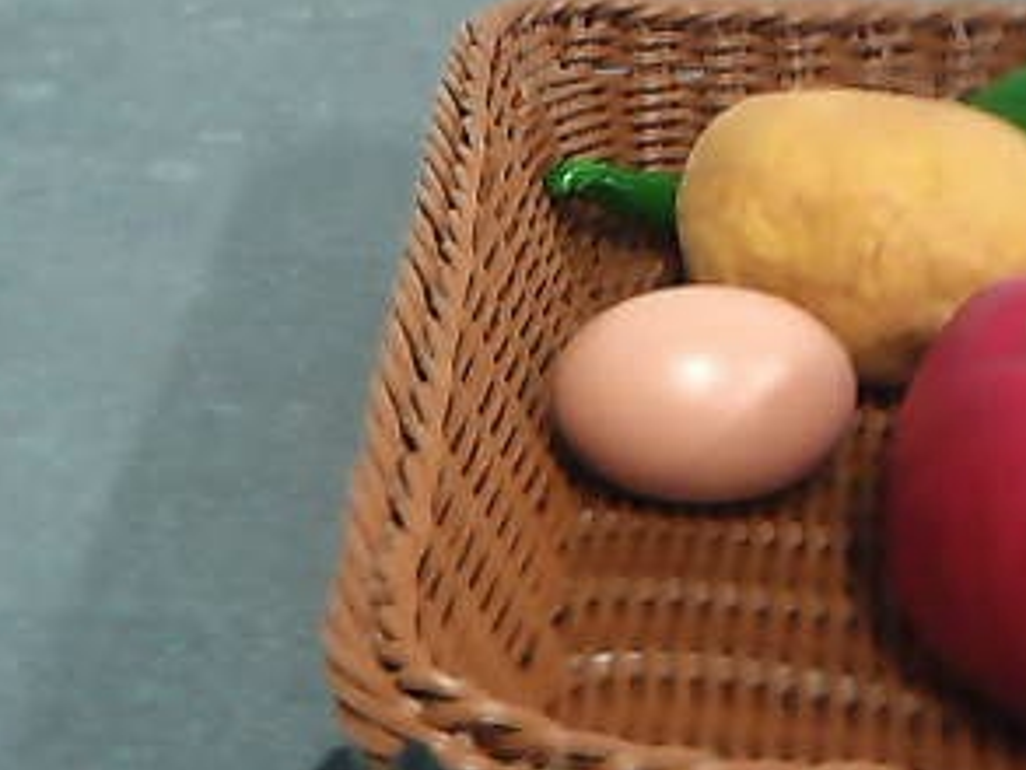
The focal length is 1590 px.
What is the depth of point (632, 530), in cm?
31.9
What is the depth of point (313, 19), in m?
0.605
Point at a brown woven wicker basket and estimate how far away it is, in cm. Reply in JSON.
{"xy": [684, 698], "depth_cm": 28.2}
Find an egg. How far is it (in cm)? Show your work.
Location: (698, 393)
Endpoints: (551, 393), (856, 393)
Apparent size = 856 − 551 = 305 px
True size ≈ 6.0 cm
Distance = focal length × true size ÷ apparent size = 1590 × 6.0 ÷ 305 = 31.3 cm
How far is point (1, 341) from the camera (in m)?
0.396
